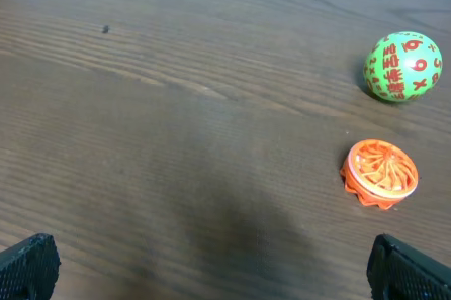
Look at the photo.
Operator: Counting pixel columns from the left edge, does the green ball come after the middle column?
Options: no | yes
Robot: yes
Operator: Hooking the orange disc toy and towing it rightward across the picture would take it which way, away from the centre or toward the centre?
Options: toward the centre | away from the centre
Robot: away from the centre
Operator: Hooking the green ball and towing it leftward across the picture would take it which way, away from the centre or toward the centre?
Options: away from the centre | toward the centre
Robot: toward the centre
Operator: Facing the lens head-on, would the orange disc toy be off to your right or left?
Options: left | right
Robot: left
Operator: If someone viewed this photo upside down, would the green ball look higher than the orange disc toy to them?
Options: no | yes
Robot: no
